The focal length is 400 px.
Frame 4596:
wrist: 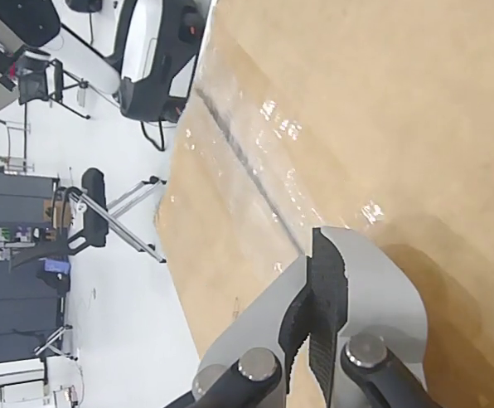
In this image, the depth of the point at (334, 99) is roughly 0.136 metres.
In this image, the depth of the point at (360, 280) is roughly 0.095 metres.
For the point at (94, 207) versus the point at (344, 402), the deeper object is the point at (94, 207).
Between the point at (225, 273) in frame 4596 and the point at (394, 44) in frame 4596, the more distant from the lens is the point at (225, 273) in frame 4596.
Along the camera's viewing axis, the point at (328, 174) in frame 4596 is 0.137 metres out.
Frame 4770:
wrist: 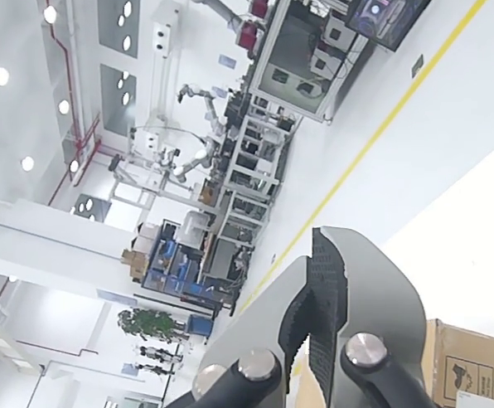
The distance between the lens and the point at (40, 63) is 6.926 metres.
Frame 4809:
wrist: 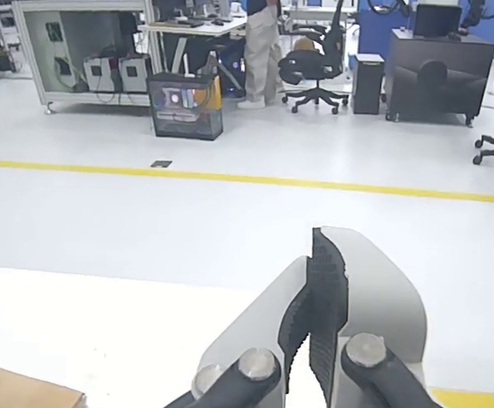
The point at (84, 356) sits 0.547 metres from the camera.
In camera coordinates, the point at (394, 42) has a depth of 3.268 metres.
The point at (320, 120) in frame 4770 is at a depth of 4.160 metres.
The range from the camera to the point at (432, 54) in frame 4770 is 2.315 metres.
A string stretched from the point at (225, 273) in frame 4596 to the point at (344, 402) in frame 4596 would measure 0.132 metres.
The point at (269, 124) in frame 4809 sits 3.467 metres from the camera.
